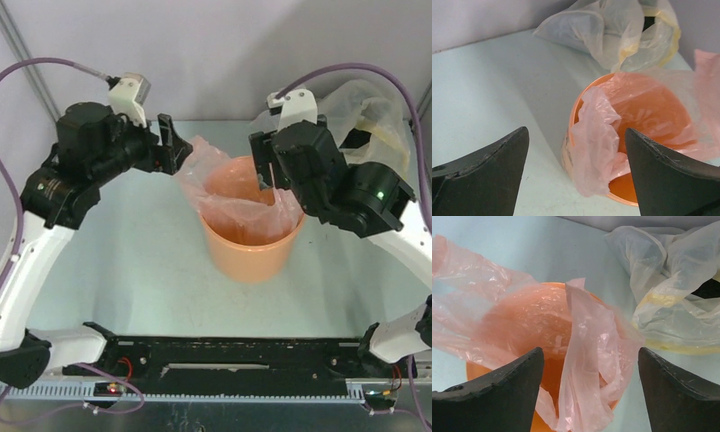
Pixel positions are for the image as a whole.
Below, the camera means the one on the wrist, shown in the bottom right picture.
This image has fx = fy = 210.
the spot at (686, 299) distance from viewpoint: 51 cm
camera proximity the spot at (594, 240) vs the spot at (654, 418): The spot at (654, 418)
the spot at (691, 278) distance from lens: 42 cm
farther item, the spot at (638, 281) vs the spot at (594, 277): The spot at (594, 277)
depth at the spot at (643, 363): 13 cm
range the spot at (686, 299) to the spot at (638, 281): 13 cm
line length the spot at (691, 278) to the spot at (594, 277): 28 cm
